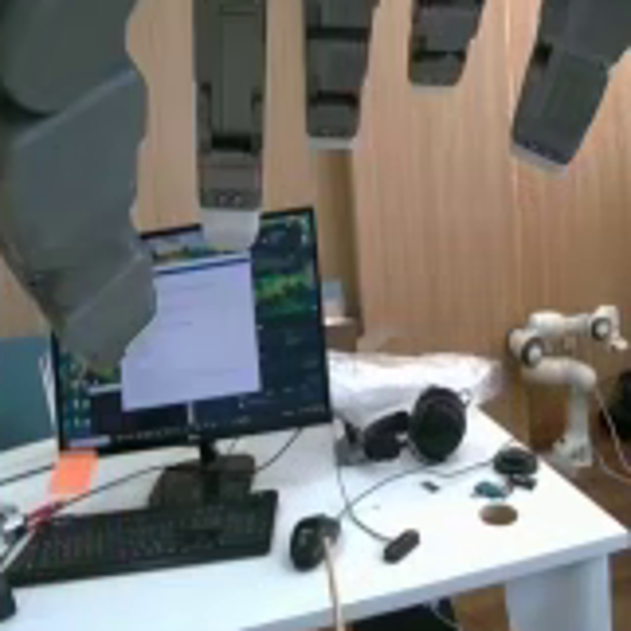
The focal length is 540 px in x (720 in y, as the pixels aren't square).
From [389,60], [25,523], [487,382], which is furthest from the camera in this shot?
[389,60]

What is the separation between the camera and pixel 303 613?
73.2 centimetres

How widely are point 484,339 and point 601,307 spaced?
0.619 m

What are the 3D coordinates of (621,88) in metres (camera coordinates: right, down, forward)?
(1.645, -0.921, 2.797)

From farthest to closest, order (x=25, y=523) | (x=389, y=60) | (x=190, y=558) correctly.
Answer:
(x=389, y=60)
(x=25, y=523)
(x=190, y=558)

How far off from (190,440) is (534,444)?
2.333m

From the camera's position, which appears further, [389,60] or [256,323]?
[389,60]

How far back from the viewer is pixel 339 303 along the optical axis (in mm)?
2798

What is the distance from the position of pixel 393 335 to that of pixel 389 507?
1.580m

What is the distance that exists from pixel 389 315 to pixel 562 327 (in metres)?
0.826

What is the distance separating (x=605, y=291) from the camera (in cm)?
288.1

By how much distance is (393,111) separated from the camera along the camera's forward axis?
258.8 cm

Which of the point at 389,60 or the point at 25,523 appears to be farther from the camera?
the point at 389,60

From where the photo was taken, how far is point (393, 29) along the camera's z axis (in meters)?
2.577

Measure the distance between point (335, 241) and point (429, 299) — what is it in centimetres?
53.1

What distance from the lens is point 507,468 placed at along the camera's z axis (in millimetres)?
979

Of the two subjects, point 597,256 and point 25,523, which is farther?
point 597,256

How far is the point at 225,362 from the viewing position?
1067mm

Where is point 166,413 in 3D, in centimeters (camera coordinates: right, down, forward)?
(-29.3, 14.4, 107.0)

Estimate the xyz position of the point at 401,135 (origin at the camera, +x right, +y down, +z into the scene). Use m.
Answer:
(0.423, -0.668, 2.598)

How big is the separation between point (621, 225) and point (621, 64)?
65.1 centimetres

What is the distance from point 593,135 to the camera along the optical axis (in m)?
2.792

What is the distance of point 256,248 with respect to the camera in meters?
1.067
